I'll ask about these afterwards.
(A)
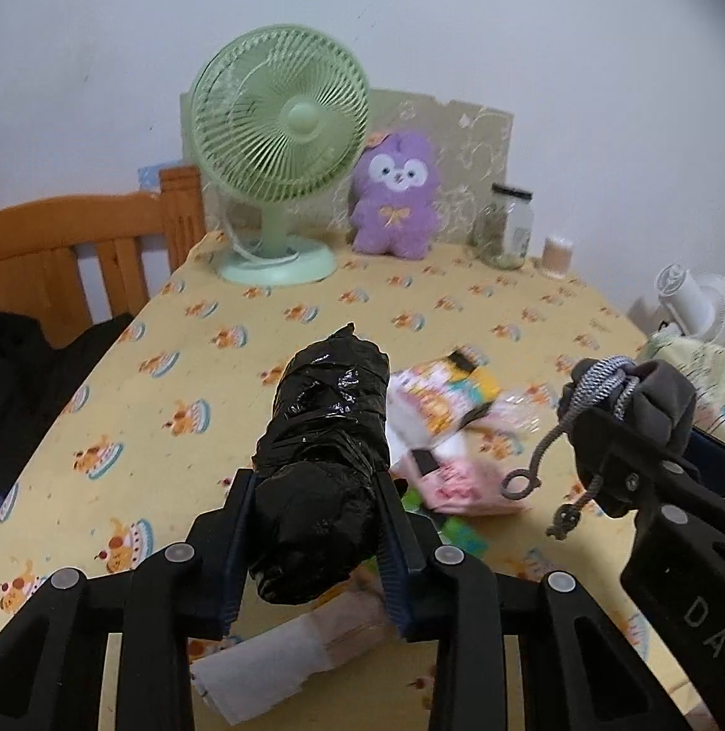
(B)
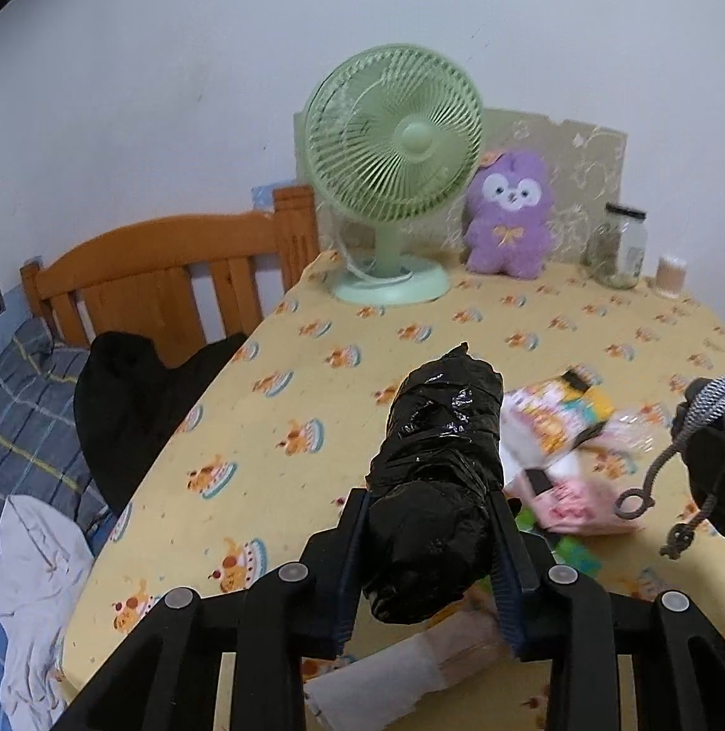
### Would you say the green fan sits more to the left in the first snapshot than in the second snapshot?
yes

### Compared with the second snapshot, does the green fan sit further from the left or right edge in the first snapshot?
right

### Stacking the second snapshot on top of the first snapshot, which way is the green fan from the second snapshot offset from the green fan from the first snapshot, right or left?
right

